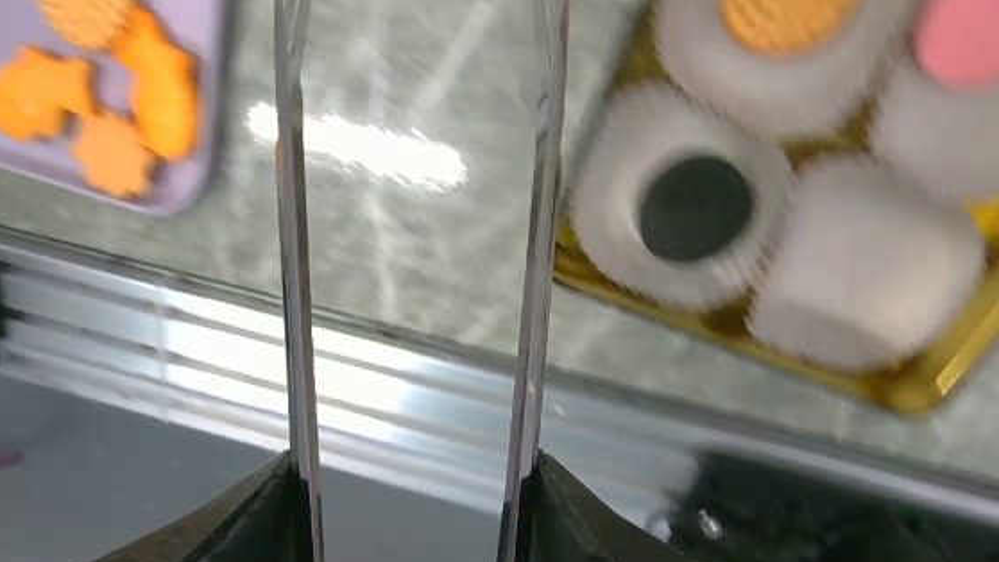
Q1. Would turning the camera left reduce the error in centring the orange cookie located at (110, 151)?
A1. Yes.

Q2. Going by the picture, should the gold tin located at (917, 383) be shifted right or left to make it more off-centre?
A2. Right.

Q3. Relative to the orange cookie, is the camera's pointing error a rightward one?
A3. Yes.

